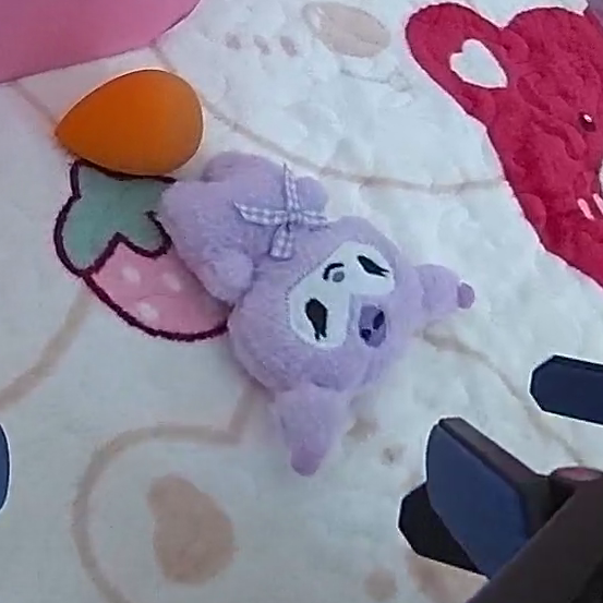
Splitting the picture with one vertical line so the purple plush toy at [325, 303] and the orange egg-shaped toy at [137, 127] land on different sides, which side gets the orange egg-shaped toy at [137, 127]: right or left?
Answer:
left
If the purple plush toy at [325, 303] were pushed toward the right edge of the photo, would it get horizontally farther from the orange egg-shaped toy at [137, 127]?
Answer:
yes
